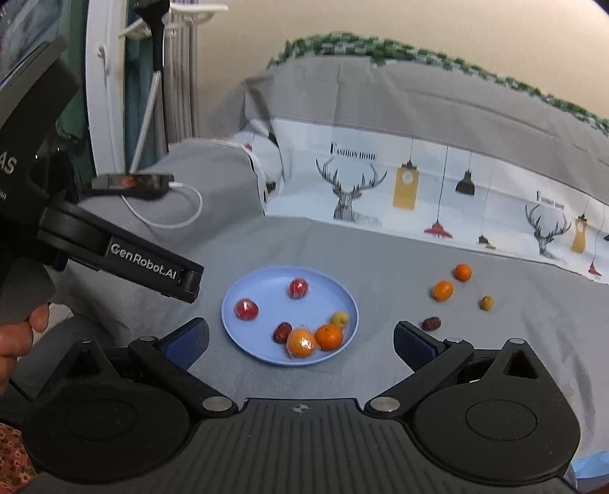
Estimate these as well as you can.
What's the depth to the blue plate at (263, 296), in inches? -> The depth is 17.7 inches.
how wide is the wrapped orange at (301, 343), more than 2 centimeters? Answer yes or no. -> yes
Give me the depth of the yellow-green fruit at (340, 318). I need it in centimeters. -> 40.5 centimeters.
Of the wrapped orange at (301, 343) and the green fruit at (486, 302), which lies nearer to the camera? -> Should be the wrapped orange.
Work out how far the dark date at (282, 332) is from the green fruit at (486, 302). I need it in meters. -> Just about 0.374 meters.
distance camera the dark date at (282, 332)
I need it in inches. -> The depth is 14.8 inches.
